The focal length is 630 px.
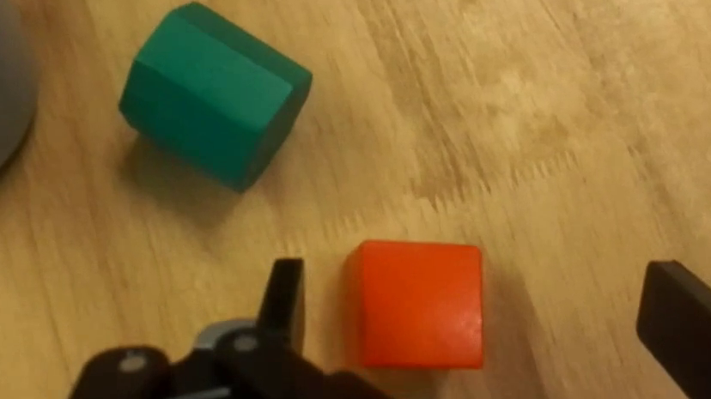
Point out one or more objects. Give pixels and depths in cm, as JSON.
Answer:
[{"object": "many-sided green block", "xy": [212, 93], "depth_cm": 15.6}]

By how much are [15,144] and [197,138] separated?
0.055 m

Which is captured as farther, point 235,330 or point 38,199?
point 38,199

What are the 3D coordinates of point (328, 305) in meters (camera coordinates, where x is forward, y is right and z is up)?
(0.187, -0.008, -0.032)

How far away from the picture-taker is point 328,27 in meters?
0.207

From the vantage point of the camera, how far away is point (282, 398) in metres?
0.094

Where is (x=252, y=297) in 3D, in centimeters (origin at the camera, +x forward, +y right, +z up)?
(18.4, -3.0, -2.9)

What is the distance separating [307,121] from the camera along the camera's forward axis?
199 millimetres

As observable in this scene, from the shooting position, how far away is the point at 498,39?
0.707ft

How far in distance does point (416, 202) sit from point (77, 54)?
113mm

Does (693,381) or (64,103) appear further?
(64,103)

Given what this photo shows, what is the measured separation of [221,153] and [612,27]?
0.148m

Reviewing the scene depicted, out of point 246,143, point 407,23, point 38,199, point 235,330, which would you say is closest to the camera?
point 235,330

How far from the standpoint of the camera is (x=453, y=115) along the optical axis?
0.680 feet

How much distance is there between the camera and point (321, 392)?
93mm

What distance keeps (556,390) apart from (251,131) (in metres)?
0.121

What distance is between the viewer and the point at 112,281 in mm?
179

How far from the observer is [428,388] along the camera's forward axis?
0.187m
